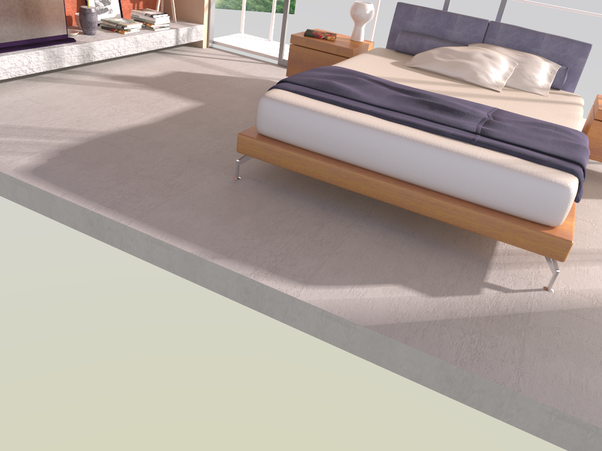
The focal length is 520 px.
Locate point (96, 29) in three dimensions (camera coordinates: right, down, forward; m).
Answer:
(-1.94, -1.87, 4.96)

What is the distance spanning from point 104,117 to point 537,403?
3.43 metres

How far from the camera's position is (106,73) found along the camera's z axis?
16.1ft

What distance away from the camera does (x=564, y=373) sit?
220cm

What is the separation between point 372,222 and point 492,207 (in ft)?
2.27

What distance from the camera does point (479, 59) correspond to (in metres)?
4.11

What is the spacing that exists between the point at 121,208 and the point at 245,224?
0.68m

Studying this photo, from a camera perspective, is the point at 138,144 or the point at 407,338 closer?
the point at 407,338

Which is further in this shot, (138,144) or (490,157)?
(138,144)

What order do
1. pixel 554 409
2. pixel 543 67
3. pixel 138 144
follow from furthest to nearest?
pixel 543 67 > pixel 138 144 > pixel 554 409

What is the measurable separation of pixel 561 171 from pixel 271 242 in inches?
60.8

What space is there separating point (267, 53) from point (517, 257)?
4.17 metres

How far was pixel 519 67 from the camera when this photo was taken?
4.17 meters

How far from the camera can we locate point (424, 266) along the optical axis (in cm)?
277

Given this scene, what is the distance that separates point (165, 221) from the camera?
2.80 metres

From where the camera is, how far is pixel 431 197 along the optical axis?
2812mm

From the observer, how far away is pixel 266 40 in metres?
6.74

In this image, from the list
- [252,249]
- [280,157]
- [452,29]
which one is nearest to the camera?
[252,249]

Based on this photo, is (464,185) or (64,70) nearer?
(464,185)

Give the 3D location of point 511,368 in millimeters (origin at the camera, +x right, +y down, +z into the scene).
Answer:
(880, 600, 2184)

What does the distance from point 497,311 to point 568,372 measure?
41 cm

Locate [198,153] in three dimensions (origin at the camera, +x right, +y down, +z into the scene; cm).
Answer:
(-71, -50, 362)

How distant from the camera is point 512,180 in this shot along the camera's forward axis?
2.63 meters
